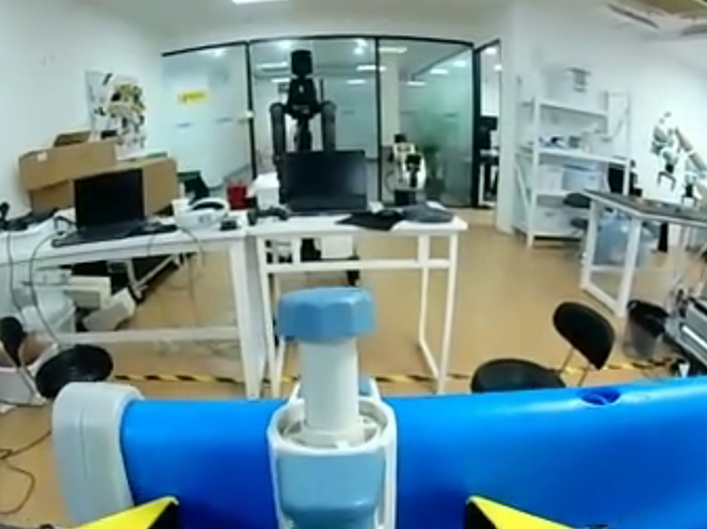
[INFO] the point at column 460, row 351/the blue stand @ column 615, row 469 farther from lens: The point at column 460, row 351.
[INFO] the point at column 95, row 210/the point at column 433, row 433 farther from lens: The point at column 95, row 210.
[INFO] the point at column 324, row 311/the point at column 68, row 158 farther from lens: The point at column 68, row 158.
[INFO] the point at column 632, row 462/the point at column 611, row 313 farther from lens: The point at column 611, row 313.
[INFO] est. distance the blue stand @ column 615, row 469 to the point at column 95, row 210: 202.5 cm.
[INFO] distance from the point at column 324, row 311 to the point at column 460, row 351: 225.2 cm.
